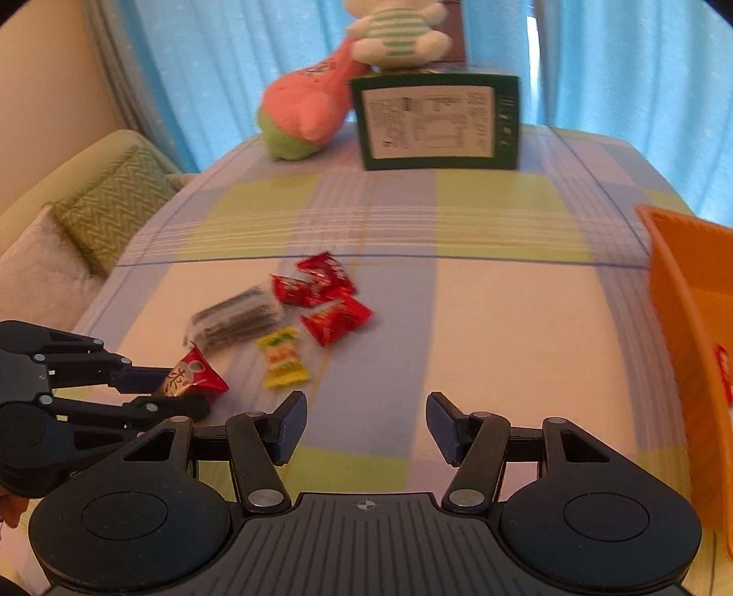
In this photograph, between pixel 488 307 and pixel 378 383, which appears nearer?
pixel 378 383

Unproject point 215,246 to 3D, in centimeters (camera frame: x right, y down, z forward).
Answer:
(-17.0, -8.1, 36.2)

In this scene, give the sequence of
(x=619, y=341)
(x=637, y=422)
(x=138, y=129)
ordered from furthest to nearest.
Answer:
(x=138, y=129), (x=619, y=341), (x=637, y=422)

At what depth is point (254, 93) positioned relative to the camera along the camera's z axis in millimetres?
804

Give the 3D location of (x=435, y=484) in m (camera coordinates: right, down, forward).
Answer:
(0.039, 0.092, 0.172)

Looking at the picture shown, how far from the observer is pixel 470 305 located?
251 mm

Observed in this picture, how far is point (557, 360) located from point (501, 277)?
86mm

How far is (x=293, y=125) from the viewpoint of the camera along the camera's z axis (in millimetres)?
428

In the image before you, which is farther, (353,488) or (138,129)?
(138,129)

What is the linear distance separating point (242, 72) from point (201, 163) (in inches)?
20.21

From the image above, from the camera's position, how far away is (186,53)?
2.531 feet

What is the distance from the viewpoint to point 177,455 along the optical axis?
0.066 m

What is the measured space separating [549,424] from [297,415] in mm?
82

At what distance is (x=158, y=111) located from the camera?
99.3 centimetres

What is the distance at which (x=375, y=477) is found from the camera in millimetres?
180

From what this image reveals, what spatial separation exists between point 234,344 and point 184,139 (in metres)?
1.257

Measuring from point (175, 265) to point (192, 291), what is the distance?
0.070 m

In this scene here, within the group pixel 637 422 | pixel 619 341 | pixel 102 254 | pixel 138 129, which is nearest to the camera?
pixel 637 422

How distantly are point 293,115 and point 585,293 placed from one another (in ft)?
1.402

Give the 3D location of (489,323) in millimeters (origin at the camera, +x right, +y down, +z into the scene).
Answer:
(90, 5, 237)

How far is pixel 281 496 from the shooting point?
0.058m

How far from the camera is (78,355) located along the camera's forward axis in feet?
0.498

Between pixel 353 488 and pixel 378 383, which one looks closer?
pixel 353 488
